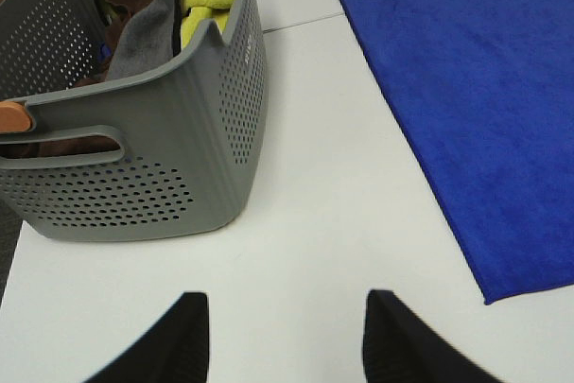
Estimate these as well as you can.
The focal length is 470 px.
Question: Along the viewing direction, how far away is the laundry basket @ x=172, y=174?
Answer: 39.7 centimetres

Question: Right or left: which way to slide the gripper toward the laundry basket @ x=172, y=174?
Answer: left

